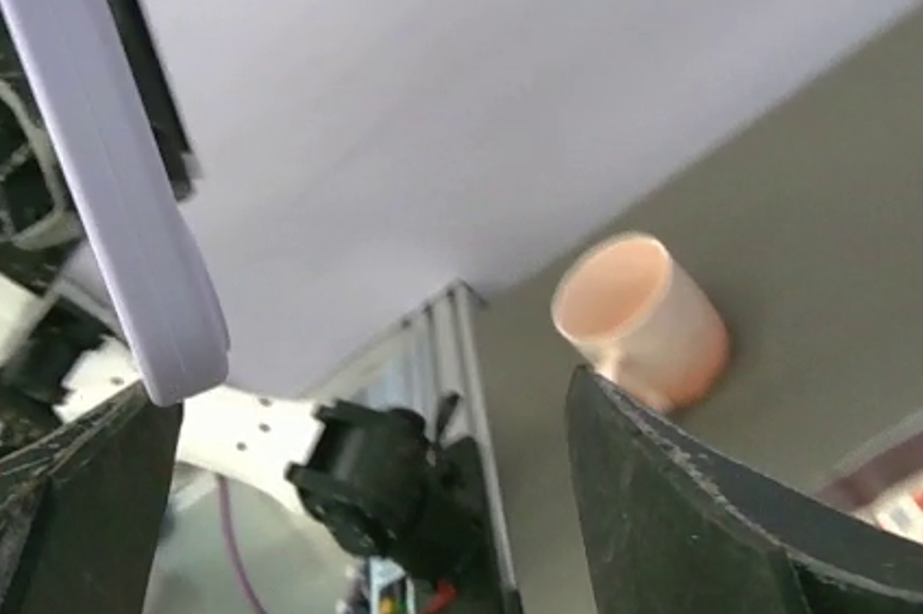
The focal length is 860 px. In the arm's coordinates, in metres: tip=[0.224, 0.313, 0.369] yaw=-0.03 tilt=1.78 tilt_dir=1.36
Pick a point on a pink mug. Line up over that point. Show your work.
Pink mug: at (643, 323)
Where the gripper would land: below the picture
Error right in the picture ≈ -0.017 m
Error up in the picture ≈ 0.304 m
Picture right, in the arm's axes = (cos(yaw), sin(yaw)) = (cos(-0.03), sin(-0.03)) = (1.000, -0.030)
Picture up, in the arm's axes = (-sin(yaw), cos(yaw)) = (0.030, 1.000)
Move = error right · picture right + error up · picture up = -0.017 · (1.000, -0.030) + 0.304 · (0.030, 1.000) = (-0.008, 0.305) m
Target = tip + move = (0.224, 0.313) + (-0.008, 0.305) = (0.216, 0.618) m
Distance to move = √((-0.008)² + 0.305²) = 0.305 m
Lined up before the move (within 0.02 m)? 0.305 ≥ 0.02, so no
